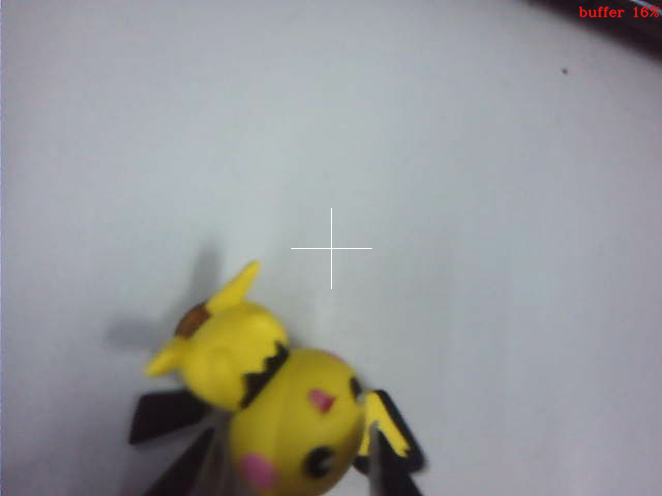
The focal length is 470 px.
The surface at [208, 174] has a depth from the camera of 12.0 cm.
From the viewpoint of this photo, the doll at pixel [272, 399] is 8.9 cm away.
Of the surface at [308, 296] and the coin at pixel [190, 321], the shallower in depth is the coin at pixel [190, 321].
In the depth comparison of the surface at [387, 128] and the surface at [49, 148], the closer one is the surface at [49, 148].
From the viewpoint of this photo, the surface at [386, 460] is 8.3 cm away.
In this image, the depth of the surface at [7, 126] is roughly 10.0 cm.
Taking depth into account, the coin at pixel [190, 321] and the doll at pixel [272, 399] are 2.7 cm apart.
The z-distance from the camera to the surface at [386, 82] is 15.2 cm.
